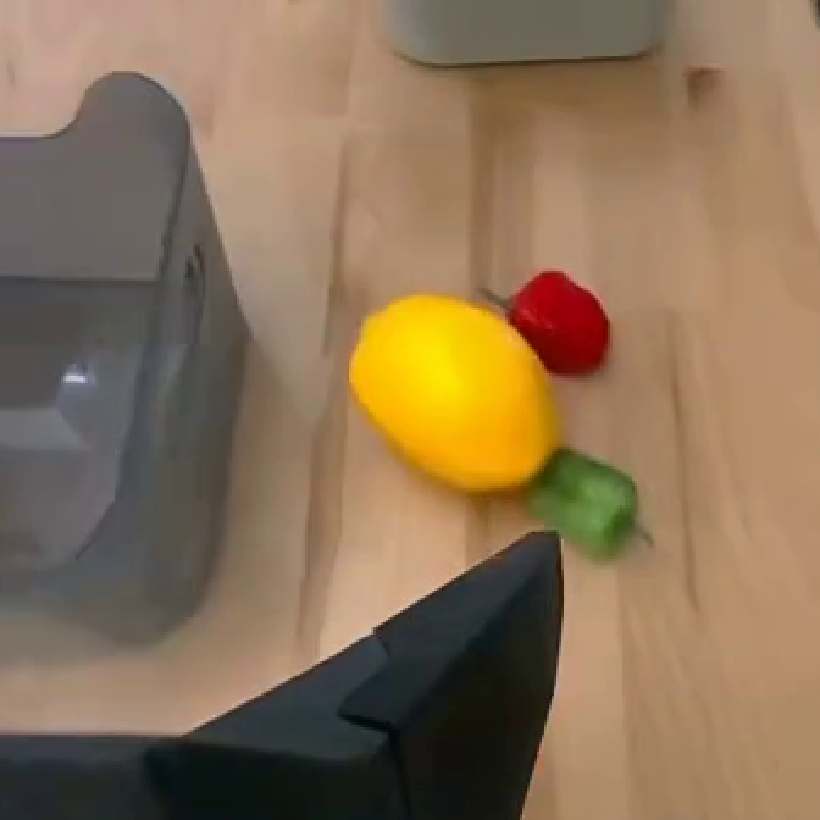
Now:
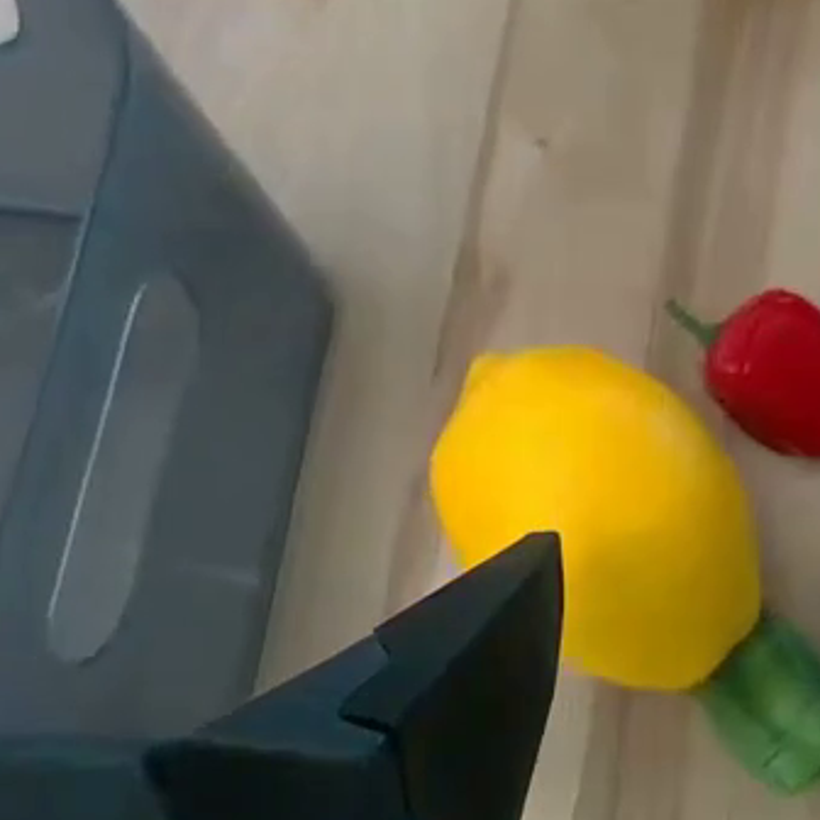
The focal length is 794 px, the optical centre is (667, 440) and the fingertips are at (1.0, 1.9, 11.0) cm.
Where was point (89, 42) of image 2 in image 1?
[141, 130]
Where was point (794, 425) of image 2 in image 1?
[569, 351]
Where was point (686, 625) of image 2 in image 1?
[520, 453]
